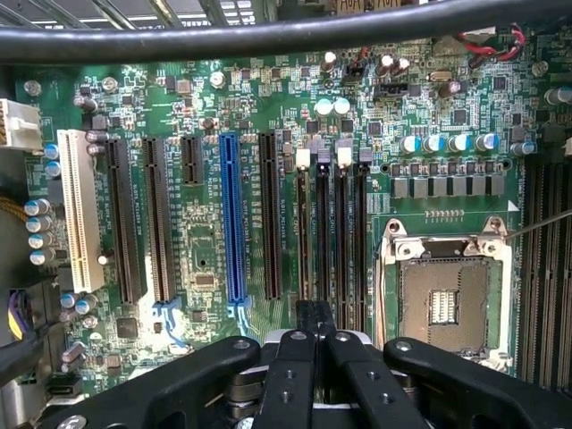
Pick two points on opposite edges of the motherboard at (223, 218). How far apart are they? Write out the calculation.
Real span ~ 27.2 cm
Edge pixels: (28, 229), (524, 203)
Span in the image = sqrt((524 - 28)**2 + (229 - 203)**2) = 497 px
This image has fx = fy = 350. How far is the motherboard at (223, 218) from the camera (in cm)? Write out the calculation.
Depth = focal length * real span / span in the image = 350 * 27.2 / 497 = 19.2 cm
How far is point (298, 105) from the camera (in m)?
0.189
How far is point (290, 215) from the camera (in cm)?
19.6
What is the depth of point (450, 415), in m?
0.091
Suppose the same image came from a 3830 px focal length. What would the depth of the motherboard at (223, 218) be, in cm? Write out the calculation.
Depth = focal length * real span / span in the image = 3830 * 27.2 / 497 = 209.6 cm
